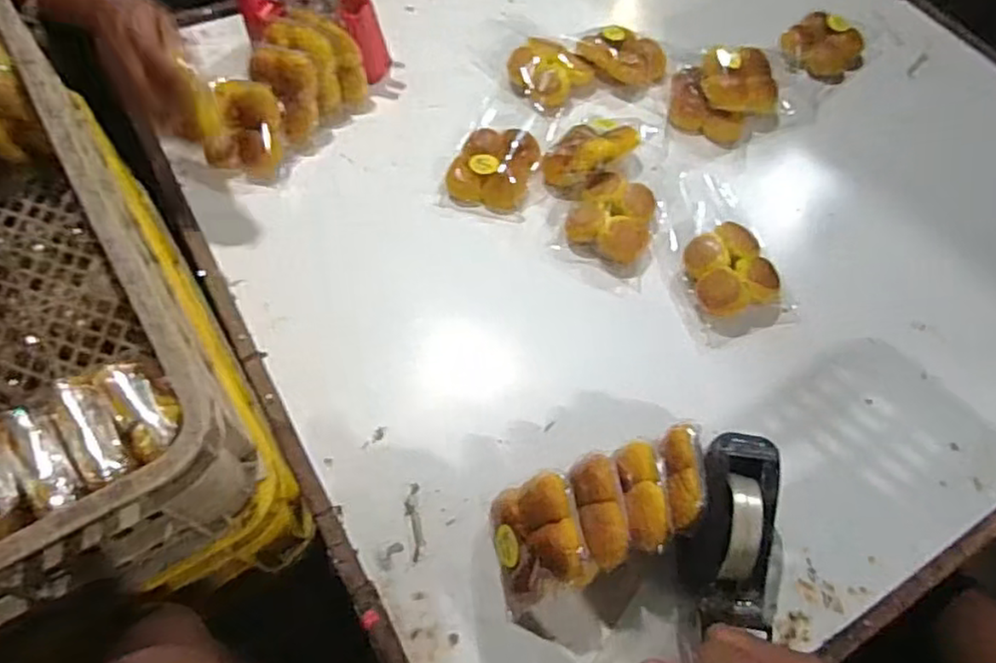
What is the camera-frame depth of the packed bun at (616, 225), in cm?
86.6
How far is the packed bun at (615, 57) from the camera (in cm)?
102.3
